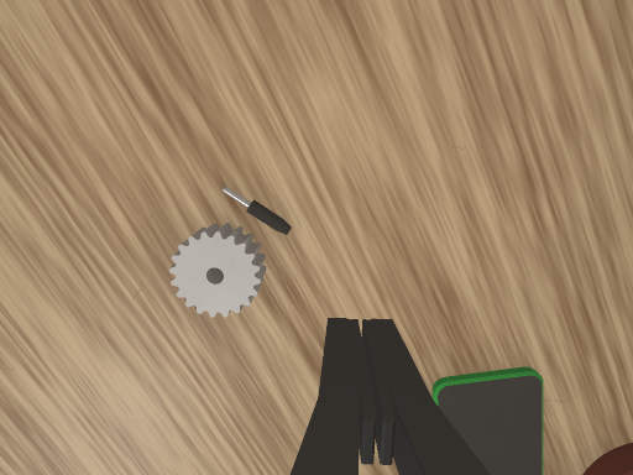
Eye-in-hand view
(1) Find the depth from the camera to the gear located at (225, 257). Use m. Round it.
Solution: Estimated at 0.20 m.
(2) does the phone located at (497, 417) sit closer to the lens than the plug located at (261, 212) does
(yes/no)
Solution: no
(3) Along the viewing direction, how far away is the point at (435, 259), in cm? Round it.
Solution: It's 23 cm away.
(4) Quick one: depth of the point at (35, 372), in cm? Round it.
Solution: 25 cm, roughly.
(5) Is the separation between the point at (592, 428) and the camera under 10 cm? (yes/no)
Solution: no
